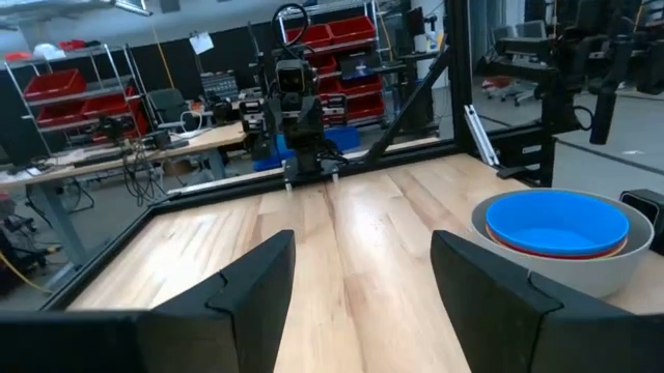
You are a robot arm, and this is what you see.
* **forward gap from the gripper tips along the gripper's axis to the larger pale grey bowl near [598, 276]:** 14.9 cm.
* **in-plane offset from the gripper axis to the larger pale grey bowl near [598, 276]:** Right 21.7 cm, down 11.3 cm.
